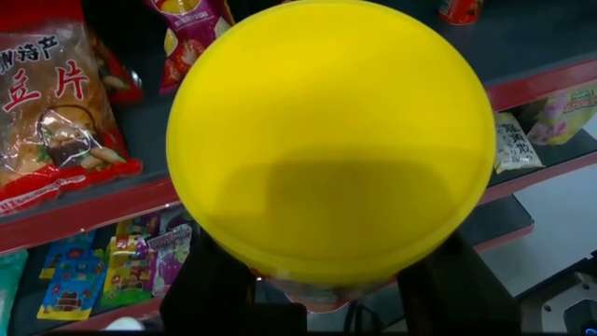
(1) From the camera, how far is the point at [107, 175] (mm)?
Solution: around 362 millimeters
(2) The point at [530, 56]: more than 200 millimeters from the lens or not?
Solution: yep
(3) Guess how far the point at [459, 14] is from the lens. Measure in mm.
Solution: around 515 millimeters
(4) Estimate the distance between the camera and the point at [562, 161]. Measure in mm.
Solution: around 852 millimeters
